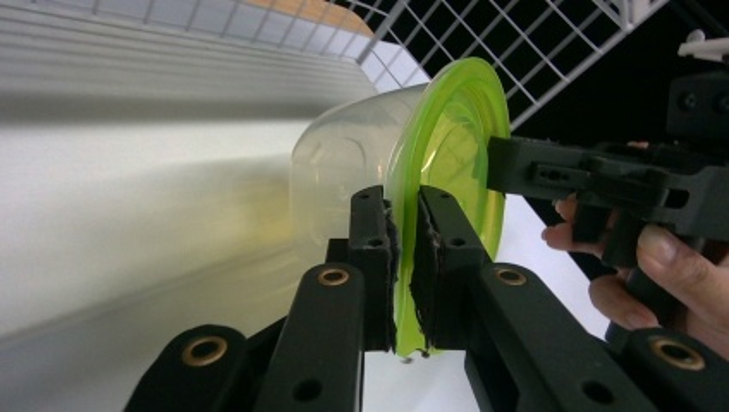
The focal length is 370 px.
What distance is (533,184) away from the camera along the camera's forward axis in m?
0.174

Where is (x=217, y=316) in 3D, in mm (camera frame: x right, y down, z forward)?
(-64, 48, 162)

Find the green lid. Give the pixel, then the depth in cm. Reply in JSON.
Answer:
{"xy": [456, 129], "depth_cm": 16.3}

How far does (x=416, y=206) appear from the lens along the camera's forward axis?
10.5 centimetres

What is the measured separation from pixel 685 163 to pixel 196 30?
0.941 ft

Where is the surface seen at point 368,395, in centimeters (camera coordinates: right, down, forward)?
(0.2, 9.4, 18.5)

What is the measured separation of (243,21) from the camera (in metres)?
0.294

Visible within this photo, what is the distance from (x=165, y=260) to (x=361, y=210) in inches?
3.82

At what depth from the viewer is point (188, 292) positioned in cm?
16.0

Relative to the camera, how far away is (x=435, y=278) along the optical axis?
0.076m

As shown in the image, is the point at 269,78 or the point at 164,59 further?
the point at 269,78

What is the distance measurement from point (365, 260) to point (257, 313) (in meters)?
0.115

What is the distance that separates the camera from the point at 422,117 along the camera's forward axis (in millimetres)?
111

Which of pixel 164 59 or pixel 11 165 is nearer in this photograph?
pixel 11 165

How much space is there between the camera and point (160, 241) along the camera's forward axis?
5.97 inches

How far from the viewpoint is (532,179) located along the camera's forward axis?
172 mm

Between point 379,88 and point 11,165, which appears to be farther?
point 379,88

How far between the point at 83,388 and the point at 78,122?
4.18 inches

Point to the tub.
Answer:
(339, 172)
